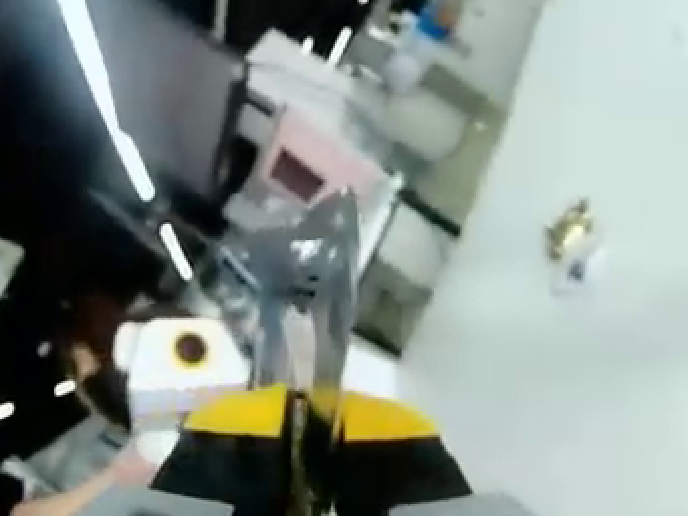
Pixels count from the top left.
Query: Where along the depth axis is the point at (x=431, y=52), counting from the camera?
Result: The range from the camera to the point at (x=431, y=52) is 2.841 metres.
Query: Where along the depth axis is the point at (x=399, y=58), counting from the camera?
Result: The range from the camera to the point at (x=399, y=58) is 3.161 metres.
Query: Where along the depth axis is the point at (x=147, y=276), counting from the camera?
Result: The range from the camera to the point at (x=147, y=276) is 4.789 metres.
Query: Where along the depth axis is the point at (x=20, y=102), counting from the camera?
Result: The range from the camera to the point at (x=20, y=102) is 1.934 metres.
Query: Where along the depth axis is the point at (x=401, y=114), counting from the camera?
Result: The range from the camera to the point at (x=401, y=114) is 3.612 metres.
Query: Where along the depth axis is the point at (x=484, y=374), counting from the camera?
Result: The range from the camera to the point at (x=484, y=374) is 0.416 metres.
